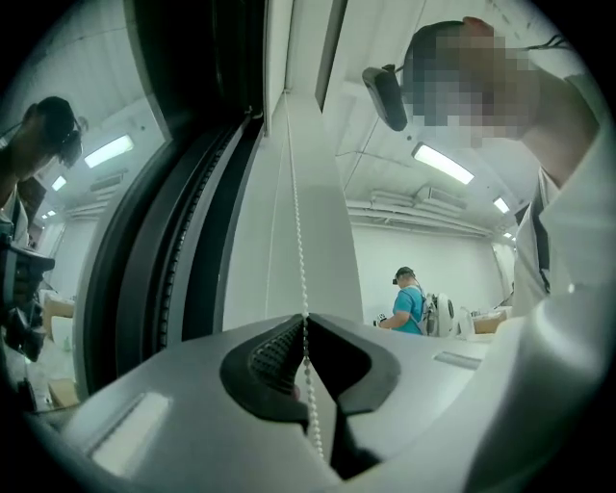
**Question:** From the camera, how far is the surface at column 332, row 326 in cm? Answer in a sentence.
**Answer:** I'd estimate 8.4cm.

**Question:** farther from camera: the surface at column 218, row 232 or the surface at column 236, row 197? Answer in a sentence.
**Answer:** I'd go with the surface at column 236, row 197.

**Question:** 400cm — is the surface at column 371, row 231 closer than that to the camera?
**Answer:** Yes

